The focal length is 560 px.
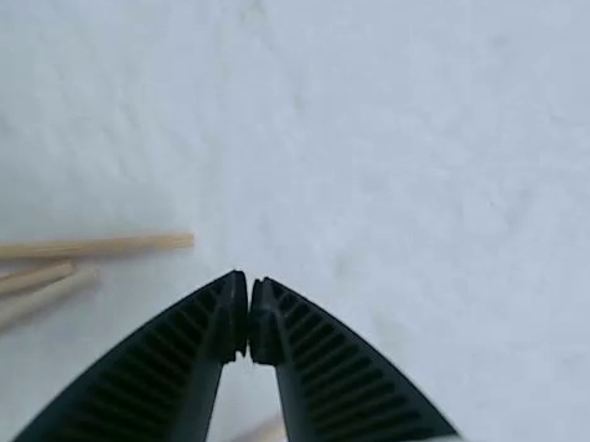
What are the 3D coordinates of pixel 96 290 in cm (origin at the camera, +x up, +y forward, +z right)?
(-2.4, 19.0, -6.8)

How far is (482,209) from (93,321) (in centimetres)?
13.7

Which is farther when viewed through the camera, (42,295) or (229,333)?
(42,295)

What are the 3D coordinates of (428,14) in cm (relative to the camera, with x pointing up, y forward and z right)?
(6.7, 18.3, 4.3)

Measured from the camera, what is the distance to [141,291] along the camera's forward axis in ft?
0.62

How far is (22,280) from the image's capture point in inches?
7.45

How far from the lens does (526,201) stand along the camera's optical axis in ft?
0.62

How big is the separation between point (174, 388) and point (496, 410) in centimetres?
13.8

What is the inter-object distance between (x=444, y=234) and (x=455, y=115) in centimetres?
4.0

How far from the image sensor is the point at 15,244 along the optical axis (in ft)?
0.62

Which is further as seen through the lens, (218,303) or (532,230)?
(532,230)

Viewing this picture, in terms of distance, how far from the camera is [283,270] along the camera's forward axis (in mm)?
190

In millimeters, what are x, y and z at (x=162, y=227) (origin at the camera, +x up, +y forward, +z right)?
(-2, 188, -45)

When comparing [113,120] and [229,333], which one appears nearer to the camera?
[229,333]

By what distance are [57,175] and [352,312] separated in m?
0.11

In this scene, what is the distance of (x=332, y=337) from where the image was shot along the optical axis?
0.362ft

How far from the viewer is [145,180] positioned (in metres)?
0.19

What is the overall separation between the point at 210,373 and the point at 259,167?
0.09 meters

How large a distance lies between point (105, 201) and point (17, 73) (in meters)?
0.05

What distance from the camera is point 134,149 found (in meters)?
0.19

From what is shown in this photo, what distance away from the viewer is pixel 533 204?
188 mm
